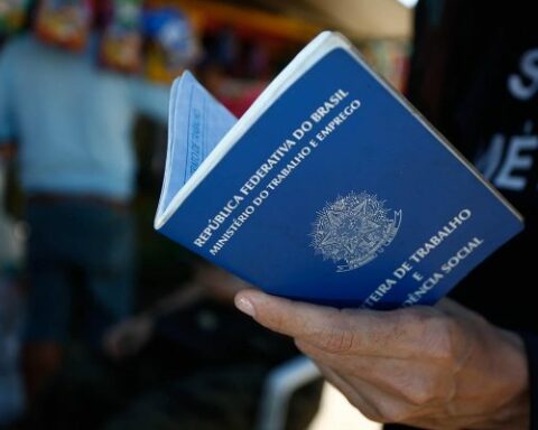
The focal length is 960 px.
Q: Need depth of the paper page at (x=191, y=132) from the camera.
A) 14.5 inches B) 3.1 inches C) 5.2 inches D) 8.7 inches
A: A
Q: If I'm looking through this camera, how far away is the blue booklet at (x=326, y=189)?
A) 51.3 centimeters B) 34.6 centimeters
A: B
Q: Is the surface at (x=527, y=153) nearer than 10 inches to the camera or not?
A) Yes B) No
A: B
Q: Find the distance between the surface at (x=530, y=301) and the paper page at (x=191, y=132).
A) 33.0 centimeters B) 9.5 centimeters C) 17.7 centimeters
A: C
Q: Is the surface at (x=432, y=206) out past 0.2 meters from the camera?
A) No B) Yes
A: B
